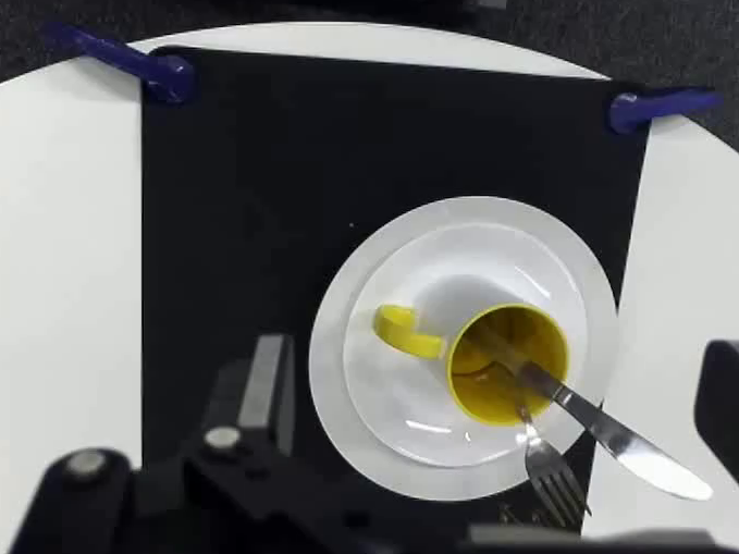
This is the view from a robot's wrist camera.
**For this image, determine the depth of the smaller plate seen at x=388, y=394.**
Roughly 56.1 cm.

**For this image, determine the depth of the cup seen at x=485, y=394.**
Roughly 49.9 cm.

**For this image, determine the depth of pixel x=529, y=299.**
Roughly 57.0 cm.

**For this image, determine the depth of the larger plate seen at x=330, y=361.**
Roughly 54.1 cm.

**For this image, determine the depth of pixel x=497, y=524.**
Roughly 63.2 cm.

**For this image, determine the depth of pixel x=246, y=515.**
Roughly 9.7 cm.

